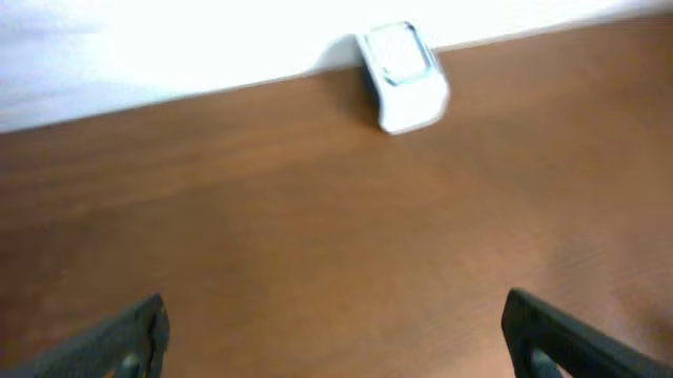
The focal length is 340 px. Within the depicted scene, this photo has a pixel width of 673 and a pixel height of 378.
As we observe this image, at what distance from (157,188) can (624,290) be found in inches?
22.29

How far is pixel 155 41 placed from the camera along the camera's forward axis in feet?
1.335

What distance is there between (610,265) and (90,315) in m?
0.583

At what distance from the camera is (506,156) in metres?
0.471

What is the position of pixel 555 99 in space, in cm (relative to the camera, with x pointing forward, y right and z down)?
(53.0, 34.1, -14.2)

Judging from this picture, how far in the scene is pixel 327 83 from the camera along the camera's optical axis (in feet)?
1.688

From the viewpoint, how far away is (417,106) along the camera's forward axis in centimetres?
45.6

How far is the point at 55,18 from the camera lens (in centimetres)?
35.2

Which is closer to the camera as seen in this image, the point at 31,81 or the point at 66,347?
the point at 66,347

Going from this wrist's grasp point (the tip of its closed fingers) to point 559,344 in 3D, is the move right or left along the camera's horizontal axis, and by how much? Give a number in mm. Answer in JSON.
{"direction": "right", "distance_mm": 46}

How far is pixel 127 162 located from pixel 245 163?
0.148 metres

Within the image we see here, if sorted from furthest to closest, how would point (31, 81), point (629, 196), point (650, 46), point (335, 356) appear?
point (650, 46), point (629, 196), point (31, 81), point (335, 356)

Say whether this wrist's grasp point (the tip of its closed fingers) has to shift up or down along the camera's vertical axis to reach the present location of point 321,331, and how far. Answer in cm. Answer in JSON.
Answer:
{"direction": "down", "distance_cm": 11.2}

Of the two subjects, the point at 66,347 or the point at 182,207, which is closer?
the point at 66,347

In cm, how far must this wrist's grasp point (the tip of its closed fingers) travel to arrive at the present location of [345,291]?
28.8

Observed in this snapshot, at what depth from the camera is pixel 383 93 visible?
42.9 cm

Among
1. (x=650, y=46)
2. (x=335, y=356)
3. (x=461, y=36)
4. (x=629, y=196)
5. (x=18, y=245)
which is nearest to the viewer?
(x=335, y=356)

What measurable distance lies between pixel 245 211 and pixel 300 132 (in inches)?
5.25

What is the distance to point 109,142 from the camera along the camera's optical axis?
0.443 m

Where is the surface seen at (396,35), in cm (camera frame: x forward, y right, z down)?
(44.5, 7.7, -20.3)

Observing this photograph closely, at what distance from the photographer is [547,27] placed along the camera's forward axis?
2.014 feet

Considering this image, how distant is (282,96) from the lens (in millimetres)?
498

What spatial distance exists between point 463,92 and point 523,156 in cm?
13.2

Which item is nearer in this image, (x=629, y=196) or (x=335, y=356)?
(x=335, y=356)

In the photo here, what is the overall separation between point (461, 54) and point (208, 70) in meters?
0.399

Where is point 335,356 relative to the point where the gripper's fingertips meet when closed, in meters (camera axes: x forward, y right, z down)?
(0.246, -0.001, 0.133)

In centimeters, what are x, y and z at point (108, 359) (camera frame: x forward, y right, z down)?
(7.5, -5.1, 3.8)
